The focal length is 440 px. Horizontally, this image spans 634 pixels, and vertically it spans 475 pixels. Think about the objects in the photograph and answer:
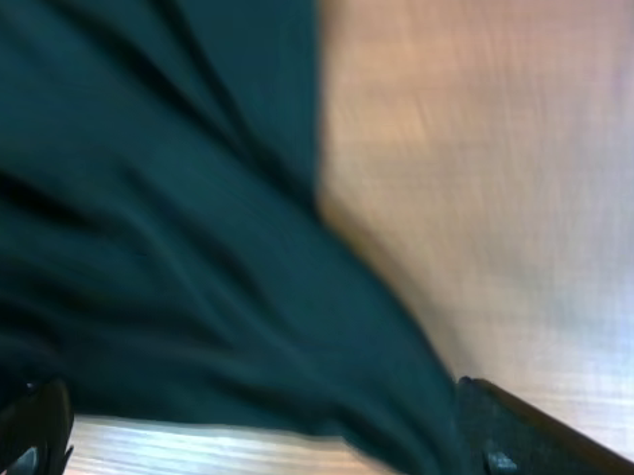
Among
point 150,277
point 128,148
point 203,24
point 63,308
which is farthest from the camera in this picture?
point 63,308

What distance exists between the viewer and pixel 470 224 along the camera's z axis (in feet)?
0.680

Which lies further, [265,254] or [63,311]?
[63,311]

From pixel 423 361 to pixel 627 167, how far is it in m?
0.122

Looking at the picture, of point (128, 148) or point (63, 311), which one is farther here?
point (63, 311)

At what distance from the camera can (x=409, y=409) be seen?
23.6cm

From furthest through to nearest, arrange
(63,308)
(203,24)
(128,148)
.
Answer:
(63,308) > (128,148) > (203,24)

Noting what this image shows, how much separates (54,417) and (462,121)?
184 millimetres

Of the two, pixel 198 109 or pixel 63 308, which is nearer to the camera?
pixel 198 109

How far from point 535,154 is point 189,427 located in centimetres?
24.7

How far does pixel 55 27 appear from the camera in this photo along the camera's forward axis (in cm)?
20.7

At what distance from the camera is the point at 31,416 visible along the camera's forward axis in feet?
0.238

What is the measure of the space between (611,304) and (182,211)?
20.7cm

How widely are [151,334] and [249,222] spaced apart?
102 millimetres

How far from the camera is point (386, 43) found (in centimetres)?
19.4

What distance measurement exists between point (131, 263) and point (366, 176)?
0.141 metres

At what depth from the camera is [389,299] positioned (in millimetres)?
222

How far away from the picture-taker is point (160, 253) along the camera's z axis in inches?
9.22

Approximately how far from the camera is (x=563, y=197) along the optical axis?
7.76 inches

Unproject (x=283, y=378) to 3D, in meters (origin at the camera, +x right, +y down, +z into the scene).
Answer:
(-0.020, 0.080, 0.247)

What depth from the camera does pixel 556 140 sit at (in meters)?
0.192

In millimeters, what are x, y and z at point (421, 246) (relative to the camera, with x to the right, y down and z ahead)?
(49, 5, 214)

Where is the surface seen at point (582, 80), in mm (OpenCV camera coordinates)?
(105, -63, 185)
